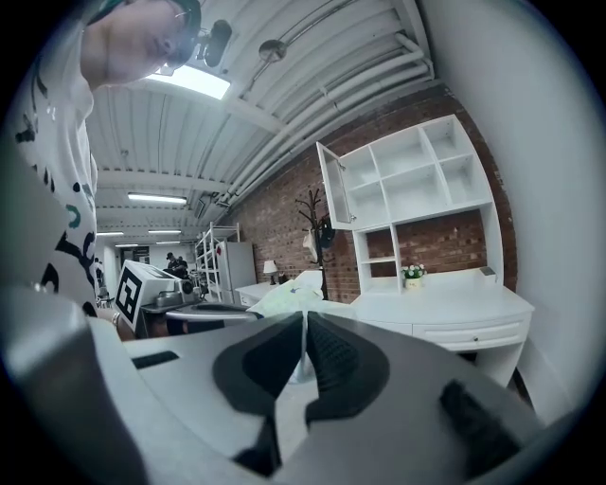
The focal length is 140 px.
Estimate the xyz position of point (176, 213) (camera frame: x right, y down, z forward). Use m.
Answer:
(-4.054, -0.927, 3.577)

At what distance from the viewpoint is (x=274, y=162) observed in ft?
6.652

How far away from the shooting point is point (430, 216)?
0.805 metres

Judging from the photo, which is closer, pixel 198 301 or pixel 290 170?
pixel 198 301

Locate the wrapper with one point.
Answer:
(291, 299)

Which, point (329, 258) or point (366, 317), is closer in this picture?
point (366, 317)

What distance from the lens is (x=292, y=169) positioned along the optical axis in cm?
202.3

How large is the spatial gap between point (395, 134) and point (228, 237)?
12.726ft

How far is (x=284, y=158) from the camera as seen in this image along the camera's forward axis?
1.939 m

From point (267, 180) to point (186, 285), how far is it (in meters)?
2.624

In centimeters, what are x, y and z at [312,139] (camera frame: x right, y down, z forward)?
(10.6, -136.4, 164.7)

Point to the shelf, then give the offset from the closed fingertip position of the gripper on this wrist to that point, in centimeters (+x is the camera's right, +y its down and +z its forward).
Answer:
[416,189], offset (91.4, -48.6, 84.8)

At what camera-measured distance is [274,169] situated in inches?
87.35

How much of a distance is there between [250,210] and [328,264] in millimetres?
2083

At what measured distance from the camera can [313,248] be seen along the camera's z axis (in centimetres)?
134.3

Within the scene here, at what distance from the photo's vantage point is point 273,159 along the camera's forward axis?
1924mm

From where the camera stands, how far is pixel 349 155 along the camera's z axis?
1099 millimetres

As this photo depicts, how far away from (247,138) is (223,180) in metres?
1.382

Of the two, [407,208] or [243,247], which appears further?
[243,247]
